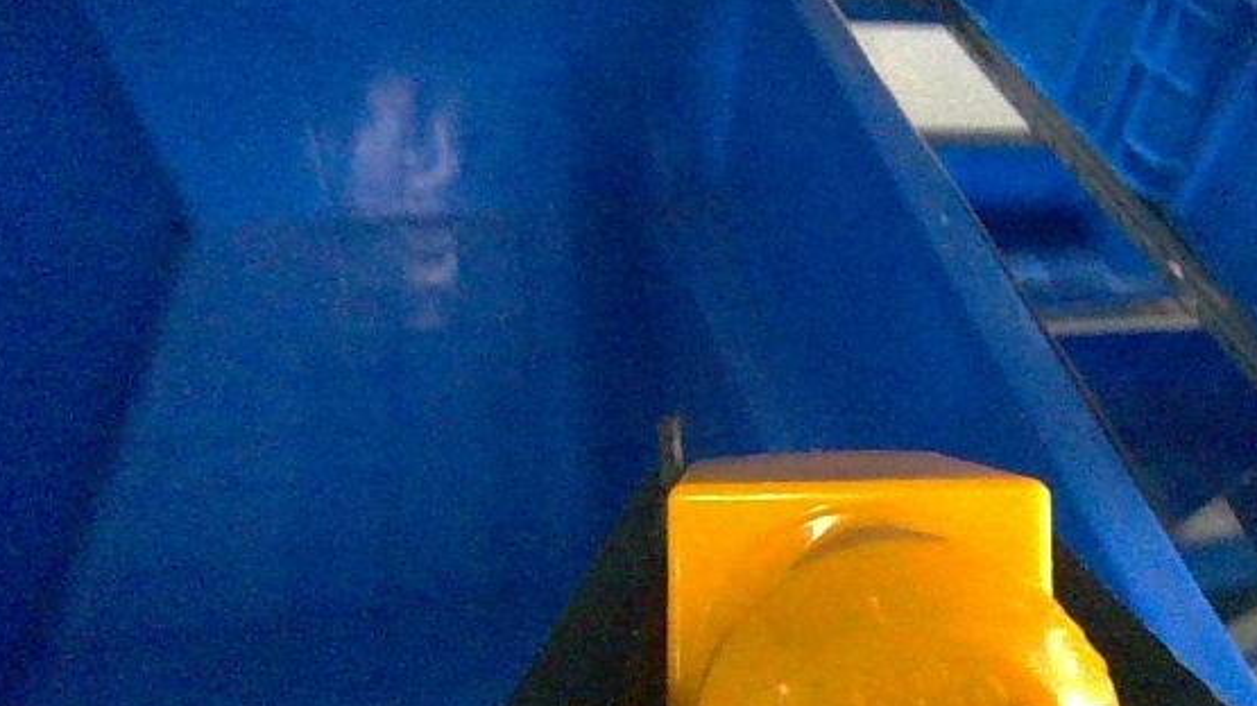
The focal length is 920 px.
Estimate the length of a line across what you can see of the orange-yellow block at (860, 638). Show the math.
True size ≈ 3.0 cm
Endpoints: (669, 638), (1083, 638)
Size in pixels = 1083 − 669 = 414 px
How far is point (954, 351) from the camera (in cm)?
27.9
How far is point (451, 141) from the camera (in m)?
0.52
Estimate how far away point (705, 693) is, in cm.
6.4
